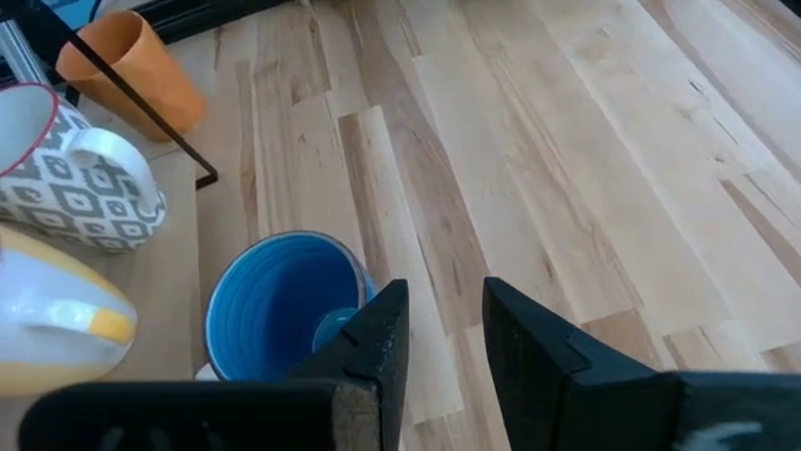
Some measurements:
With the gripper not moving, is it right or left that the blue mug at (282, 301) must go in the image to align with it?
right
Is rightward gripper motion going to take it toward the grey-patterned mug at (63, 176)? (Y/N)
N.
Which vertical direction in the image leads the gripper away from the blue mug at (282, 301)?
up
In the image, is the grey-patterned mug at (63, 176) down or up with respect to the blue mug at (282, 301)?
up
